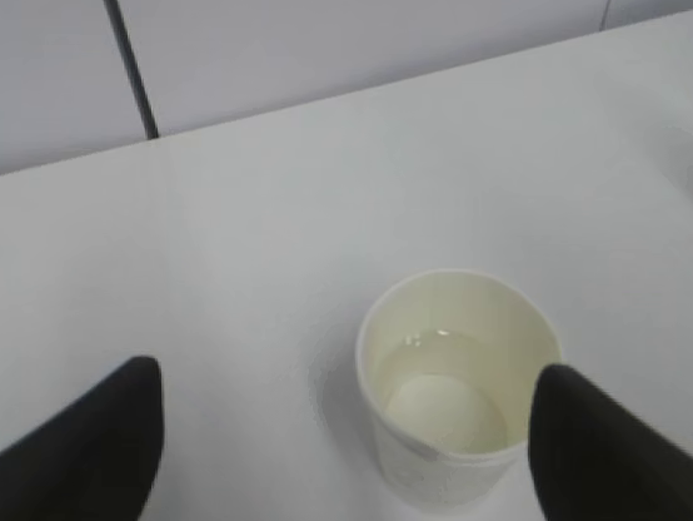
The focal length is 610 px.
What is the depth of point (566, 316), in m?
0.324
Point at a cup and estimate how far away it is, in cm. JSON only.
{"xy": [457, 386], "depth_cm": 29.0}
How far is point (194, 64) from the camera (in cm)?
42.4
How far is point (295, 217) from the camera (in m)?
0.378
